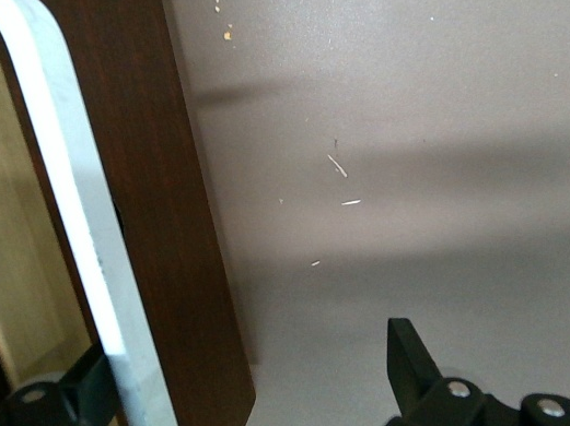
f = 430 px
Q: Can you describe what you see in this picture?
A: I see a plain greyish surface with a few small pale scraps and crumbs on it, a dark brown wooden panel and a shiny metal bar on the left, and black gripper parts at the bottom edge.
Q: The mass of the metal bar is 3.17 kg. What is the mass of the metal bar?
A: The metal bar's mass is 3.17 kg.
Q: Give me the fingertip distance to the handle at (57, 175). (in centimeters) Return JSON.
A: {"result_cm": 9.5}
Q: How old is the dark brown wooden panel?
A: I can't tell the panel's age from a photo.
